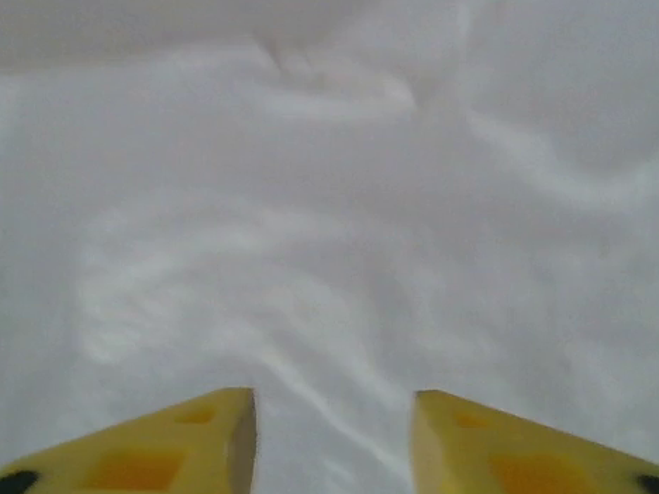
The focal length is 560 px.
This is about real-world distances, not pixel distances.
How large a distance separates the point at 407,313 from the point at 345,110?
0.134m

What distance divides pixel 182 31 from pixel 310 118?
131 mm

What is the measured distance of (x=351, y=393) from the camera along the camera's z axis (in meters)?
0.356

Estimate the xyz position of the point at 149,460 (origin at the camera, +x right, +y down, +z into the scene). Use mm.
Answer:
(-24, 28, 74)

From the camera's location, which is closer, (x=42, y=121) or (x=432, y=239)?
(x=432, y=239)

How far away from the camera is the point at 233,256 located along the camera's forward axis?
1.284 feet

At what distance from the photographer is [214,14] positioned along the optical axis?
392 millimetres

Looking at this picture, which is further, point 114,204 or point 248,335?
point 114,204

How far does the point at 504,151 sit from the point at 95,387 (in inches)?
14.20

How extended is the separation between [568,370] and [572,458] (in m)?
0.257

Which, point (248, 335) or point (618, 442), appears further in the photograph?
point (248, 335)

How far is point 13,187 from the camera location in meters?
0.487

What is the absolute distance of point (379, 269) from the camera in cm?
34.6

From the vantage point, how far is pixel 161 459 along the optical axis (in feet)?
0.242

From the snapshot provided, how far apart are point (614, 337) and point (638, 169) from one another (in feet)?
0.291

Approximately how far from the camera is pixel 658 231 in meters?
0.282

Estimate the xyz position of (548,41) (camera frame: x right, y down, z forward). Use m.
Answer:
(0.121, -0.114, 0.300)

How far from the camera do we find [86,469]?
0.067 meters

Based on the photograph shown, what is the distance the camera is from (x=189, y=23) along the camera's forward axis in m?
0.401

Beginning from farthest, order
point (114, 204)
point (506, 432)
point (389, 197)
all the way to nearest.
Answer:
point (114, 204) > point (389, 197) > point (506, 432)

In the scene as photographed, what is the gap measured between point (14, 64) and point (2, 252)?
0.170 meters

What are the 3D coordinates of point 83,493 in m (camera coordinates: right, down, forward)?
(-0.027, 0.027, 0.062)

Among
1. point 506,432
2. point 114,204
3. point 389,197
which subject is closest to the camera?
point 506,432
